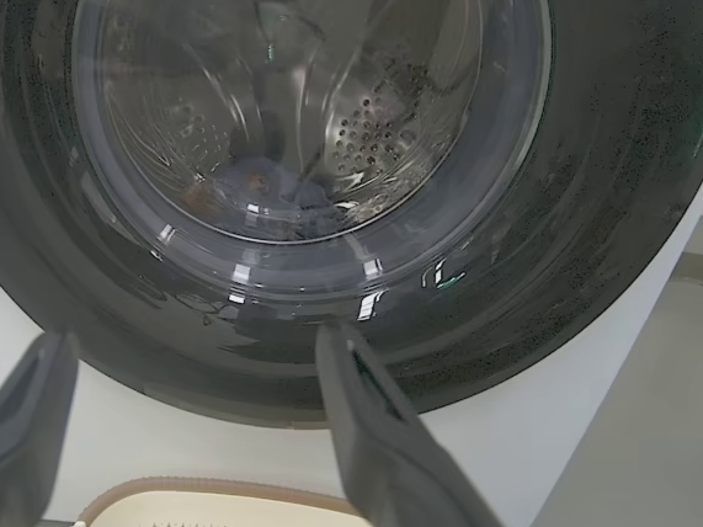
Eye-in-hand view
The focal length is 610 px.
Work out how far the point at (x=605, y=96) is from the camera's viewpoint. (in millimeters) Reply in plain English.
Somewhere near 362 mm.
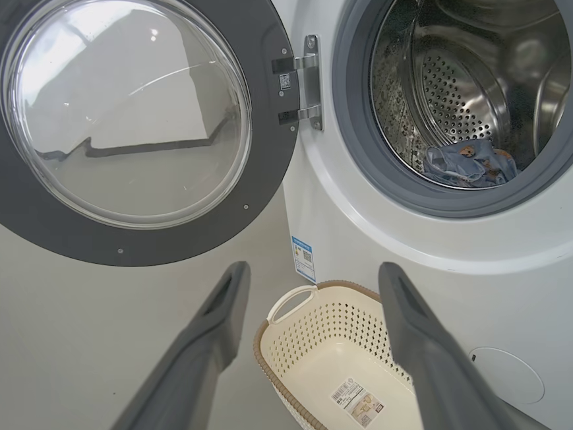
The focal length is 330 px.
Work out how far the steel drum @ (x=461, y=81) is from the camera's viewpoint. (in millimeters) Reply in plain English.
Somewhere near 611 mm.
